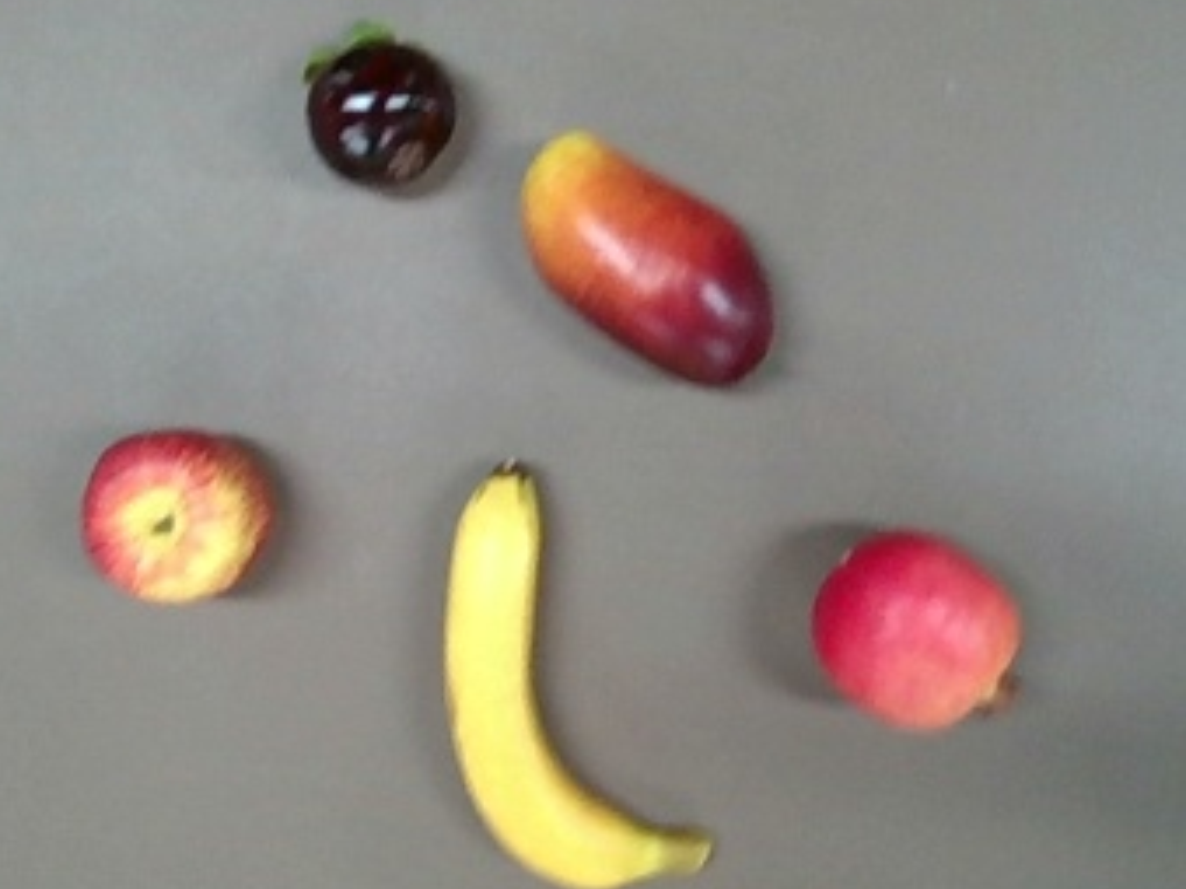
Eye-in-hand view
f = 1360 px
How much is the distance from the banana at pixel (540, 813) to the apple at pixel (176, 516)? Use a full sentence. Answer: A straight line from the banana at pixel (540, 813) to the apple at pixel (176, 516) would be 19.3 centimetres long.
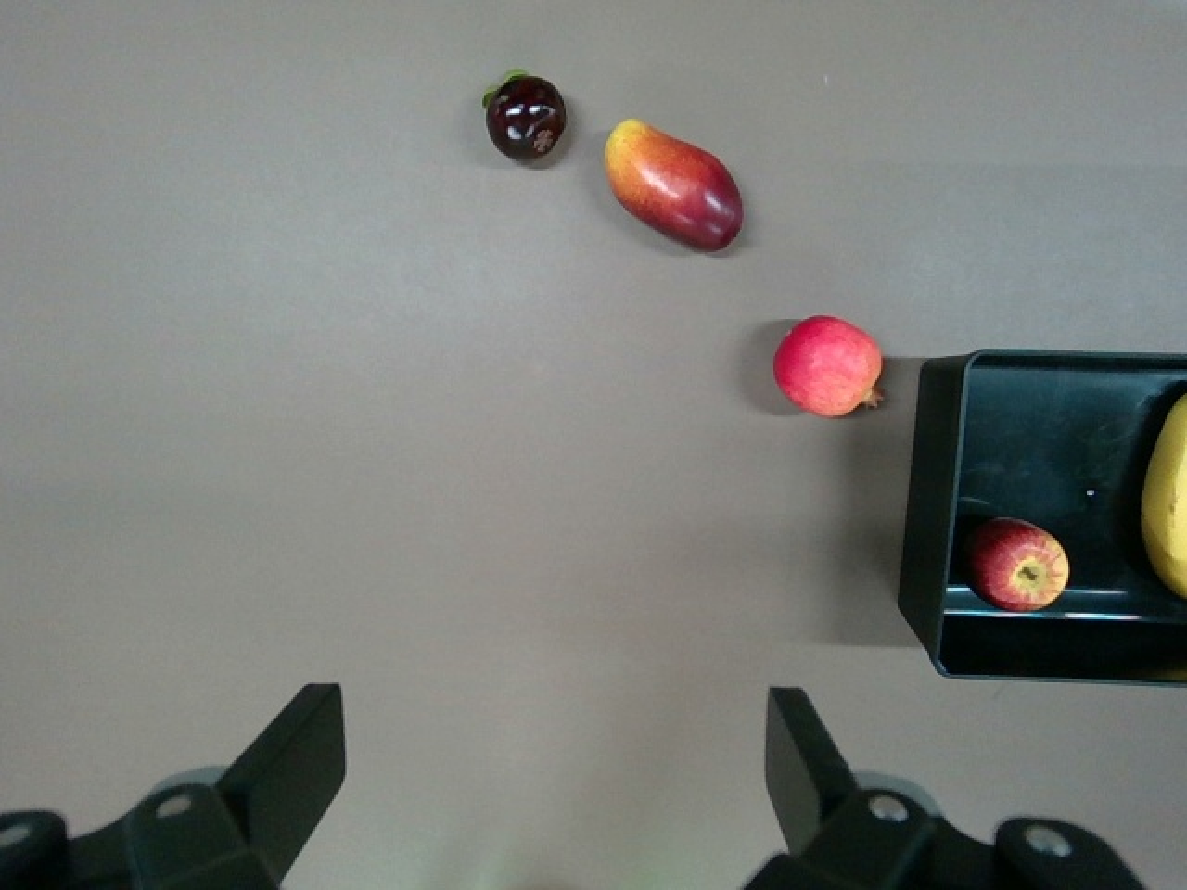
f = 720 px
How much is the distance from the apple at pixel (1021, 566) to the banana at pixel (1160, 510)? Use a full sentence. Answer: A straight line from the apple at pixel (1021, 566) to the banana at pixel (1160, 510) would be 13.1 centimetres long.
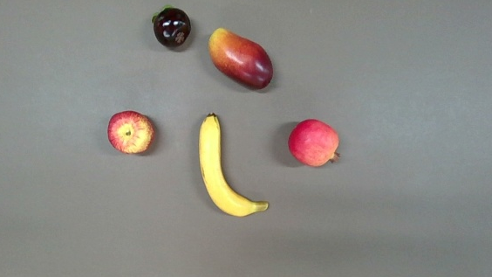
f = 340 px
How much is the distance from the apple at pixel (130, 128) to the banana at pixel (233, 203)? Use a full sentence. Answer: A straight line from the apple at pixel (130, 128) to the banana at pixel (233, 203) would be 21.1 centimetres long.
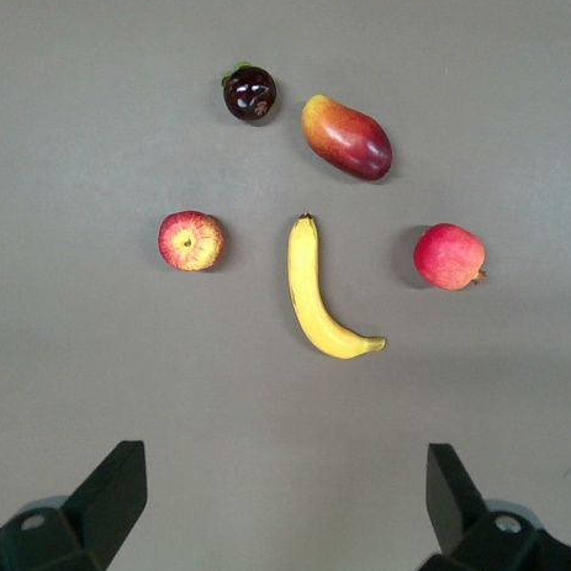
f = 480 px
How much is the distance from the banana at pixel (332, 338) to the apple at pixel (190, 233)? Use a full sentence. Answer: A straight line from the banana at pixel (332, 338) to the apple at pixel (190, 233) would be 20.7 centimetres long.
